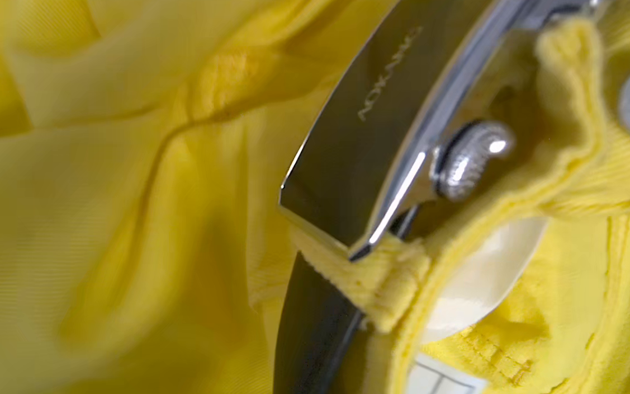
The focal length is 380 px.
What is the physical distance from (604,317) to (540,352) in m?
0.030

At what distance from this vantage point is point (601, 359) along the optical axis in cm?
15.9

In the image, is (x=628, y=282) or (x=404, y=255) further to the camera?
(x=628, y=282)

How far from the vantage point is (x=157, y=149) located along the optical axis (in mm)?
141

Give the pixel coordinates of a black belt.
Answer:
[311,347]

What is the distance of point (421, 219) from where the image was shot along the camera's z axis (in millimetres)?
78

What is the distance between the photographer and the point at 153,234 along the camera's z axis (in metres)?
0.138

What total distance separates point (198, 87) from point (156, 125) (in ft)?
0.070

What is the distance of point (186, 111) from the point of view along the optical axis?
0.145m

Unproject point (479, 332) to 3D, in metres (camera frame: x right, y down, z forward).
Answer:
(0.065, 0.051, 0.152)

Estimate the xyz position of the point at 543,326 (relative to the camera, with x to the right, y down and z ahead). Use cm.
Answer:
(9.0, 4.9, 15.4)

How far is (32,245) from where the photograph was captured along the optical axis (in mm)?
124

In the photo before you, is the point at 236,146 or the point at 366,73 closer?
the point at 366,73

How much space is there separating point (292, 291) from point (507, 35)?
6.5 cm

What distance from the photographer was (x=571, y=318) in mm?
155

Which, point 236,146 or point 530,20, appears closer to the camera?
point 530,20

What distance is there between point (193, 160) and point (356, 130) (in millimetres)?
82

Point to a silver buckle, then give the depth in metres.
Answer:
[375, 127], 0.080 metres

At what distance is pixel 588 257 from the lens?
15.4cm
